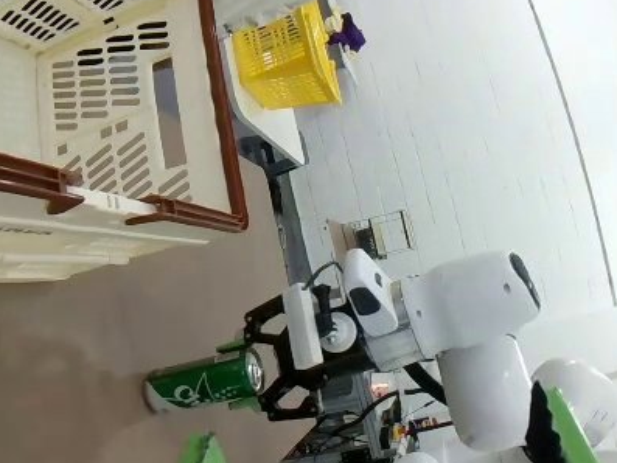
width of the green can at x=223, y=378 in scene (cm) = 5
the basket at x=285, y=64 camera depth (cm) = 118
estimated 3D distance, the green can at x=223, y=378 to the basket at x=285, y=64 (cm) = 83
